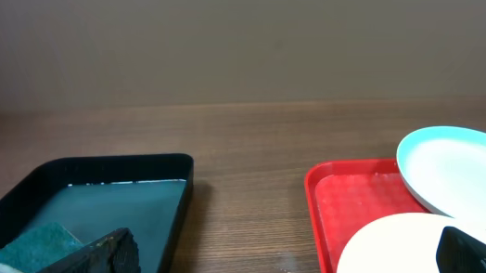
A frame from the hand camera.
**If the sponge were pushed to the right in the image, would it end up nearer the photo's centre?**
Yes.

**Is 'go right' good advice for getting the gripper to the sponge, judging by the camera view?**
No.

